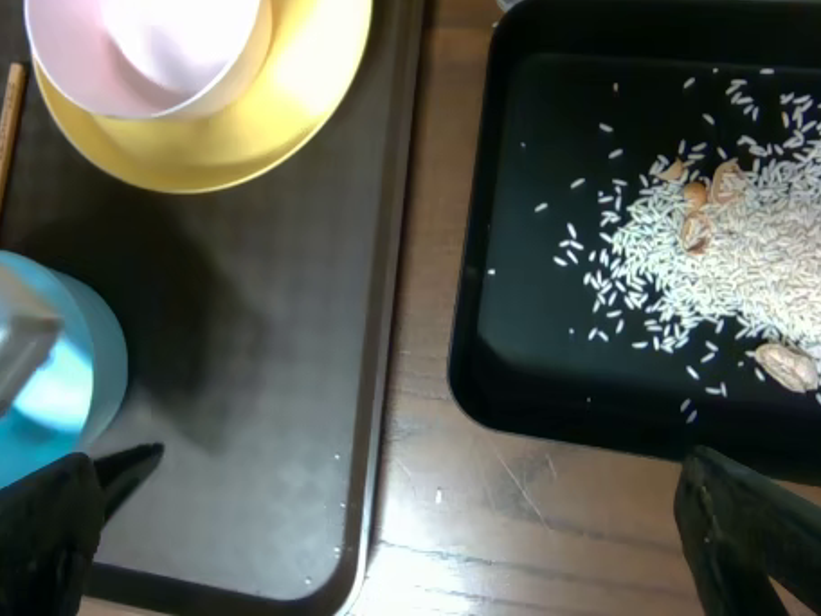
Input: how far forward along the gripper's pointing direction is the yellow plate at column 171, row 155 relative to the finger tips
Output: About 0.238 meters.
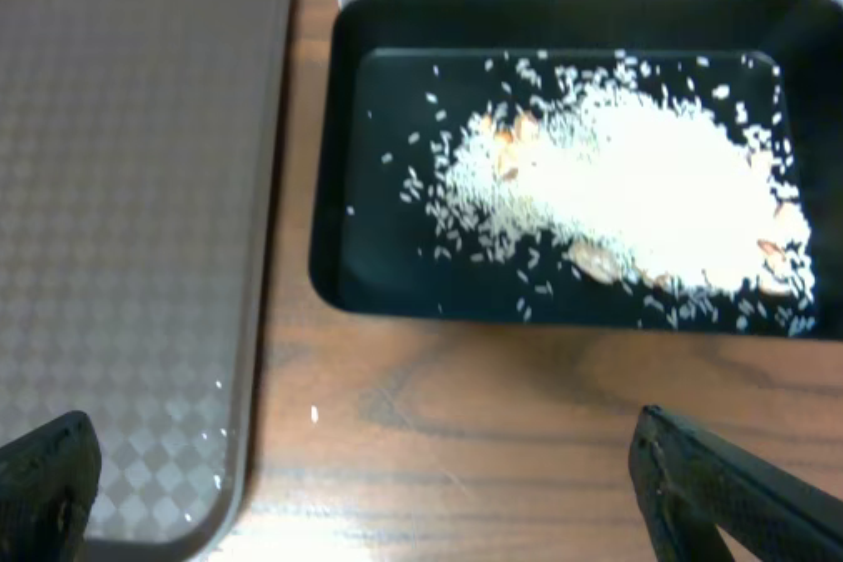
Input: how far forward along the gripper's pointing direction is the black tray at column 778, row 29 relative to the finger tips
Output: About 0.255 meters.
